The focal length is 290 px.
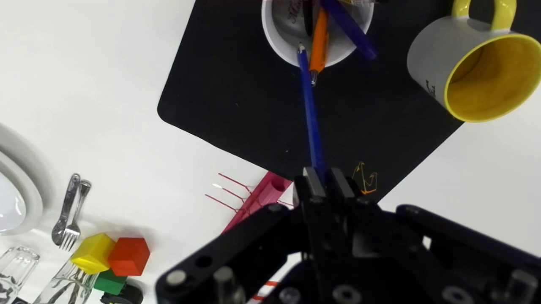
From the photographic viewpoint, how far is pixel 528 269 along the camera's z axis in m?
0.087

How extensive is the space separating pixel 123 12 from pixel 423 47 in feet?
1.089

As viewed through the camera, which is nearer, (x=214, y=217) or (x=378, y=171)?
(x=378, y=171)

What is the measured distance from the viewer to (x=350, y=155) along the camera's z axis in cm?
42.3

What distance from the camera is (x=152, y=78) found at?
0.368 meters

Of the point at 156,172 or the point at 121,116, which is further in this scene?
the point at 156,172

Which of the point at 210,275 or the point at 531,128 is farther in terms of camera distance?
the point at 531,128

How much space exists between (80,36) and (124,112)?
0.102m

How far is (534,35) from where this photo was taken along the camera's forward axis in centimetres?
32.5

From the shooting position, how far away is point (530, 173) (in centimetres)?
43.4

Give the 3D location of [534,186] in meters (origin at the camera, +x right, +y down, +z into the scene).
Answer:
(0.414, 0.054, 0.448)

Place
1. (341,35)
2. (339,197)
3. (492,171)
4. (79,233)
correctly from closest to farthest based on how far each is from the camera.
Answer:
1. (339,197)
2. (341,35)
3. (492,171)
4. (79,233)

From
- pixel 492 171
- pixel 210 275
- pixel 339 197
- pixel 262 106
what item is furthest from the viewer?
pixel 492 171

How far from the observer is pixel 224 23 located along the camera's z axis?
328 millimetres

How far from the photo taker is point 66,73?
0.367m

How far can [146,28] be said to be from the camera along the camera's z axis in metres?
0.334

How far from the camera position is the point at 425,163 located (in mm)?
430

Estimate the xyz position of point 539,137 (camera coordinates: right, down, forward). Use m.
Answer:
(0.377, -0.020, 0.399)

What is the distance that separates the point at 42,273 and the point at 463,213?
2.768 feet

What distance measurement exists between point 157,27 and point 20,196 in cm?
36.5

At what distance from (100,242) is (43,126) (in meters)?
0.234

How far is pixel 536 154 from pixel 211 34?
0.477 m

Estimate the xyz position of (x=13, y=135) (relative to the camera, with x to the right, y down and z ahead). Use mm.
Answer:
(-370, -24, 424)
